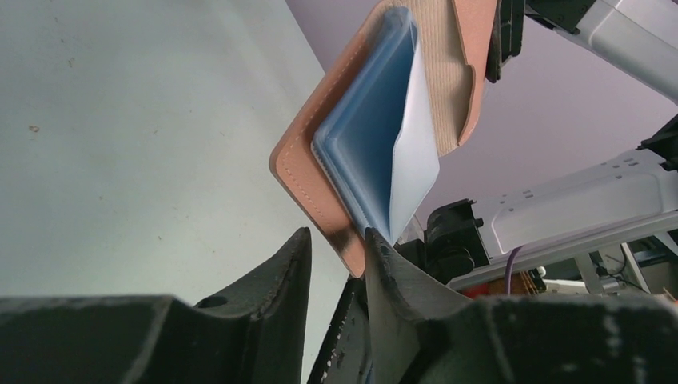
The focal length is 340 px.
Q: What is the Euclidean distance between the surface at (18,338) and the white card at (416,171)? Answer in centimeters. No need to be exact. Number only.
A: 13
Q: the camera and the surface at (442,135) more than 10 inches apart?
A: Nope
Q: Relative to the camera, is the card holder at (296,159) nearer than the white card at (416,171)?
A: Yep
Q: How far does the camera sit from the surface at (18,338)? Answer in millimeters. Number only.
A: 31
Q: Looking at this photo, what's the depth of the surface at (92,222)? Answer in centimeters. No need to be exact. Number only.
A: 19
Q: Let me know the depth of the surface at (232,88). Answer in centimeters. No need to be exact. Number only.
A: 36
